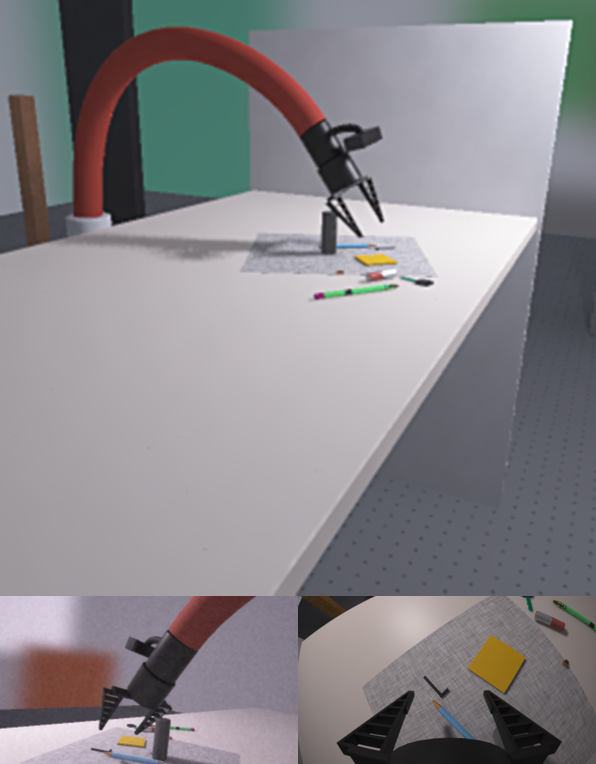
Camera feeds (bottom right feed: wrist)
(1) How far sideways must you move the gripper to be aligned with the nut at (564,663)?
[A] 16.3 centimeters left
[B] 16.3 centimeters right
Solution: B
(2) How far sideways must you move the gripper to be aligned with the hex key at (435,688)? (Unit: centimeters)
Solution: 1.7 centimeters left
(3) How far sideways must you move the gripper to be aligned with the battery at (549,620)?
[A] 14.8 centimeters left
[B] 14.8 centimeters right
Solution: B
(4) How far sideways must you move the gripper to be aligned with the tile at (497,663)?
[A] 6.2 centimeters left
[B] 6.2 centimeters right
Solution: B
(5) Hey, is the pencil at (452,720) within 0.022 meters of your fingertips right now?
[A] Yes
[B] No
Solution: B
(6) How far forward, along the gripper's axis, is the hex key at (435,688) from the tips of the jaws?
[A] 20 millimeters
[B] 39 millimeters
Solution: B
